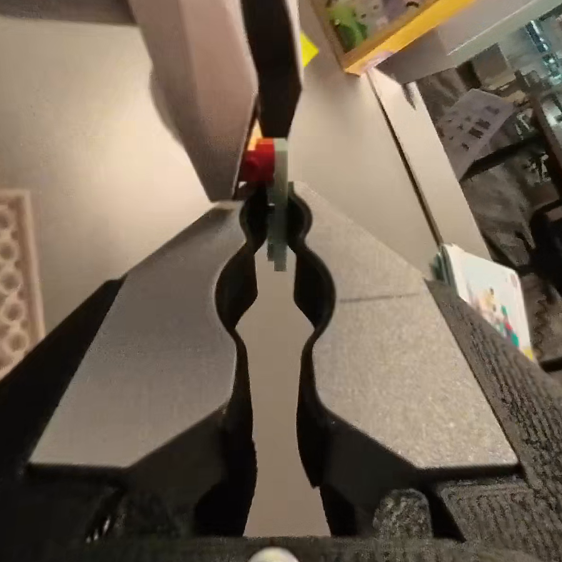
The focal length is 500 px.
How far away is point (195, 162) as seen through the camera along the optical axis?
10.7 cm

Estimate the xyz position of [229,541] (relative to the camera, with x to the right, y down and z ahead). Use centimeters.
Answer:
(-0.5, 2.7, 5.7)

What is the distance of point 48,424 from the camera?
0.072m

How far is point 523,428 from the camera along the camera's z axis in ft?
0.235

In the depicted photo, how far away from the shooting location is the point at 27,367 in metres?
0.080

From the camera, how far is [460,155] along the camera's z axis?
232.0 centimetres

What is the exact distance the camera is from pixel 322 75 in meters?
0.404

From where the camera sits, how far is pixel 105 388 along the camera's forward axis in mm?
77

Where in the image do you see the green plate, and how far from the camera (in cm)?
(277, 223), 12.7 cm

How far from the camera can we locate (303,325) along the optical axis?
0.261 metres

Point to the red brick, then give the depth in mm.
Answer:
[259,160], 120 mm

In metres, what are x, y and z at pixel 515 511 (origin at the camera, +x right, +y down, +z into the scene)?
(0.028, 0.026, 0.063)
